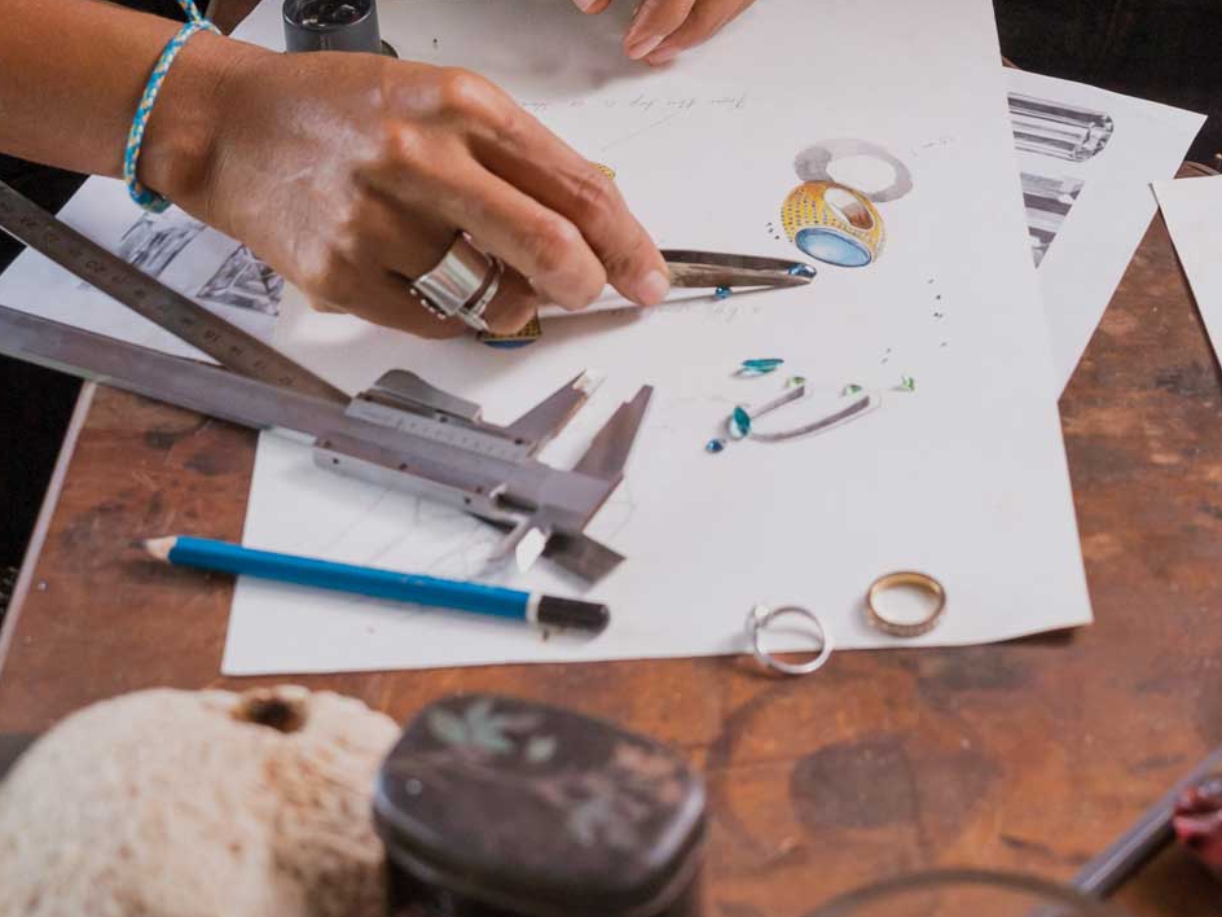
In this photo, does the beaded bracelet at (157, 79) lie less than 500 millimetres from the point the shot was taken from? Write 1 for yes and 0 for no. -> 0
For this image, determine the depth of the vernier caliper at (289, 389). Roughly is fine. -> Around 984 millimetres.
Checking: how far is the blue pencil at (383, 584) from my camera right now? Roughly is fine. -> I'd say 914 millimetres.
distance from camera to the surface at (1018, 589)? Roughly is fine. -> That's 921 millimetres.
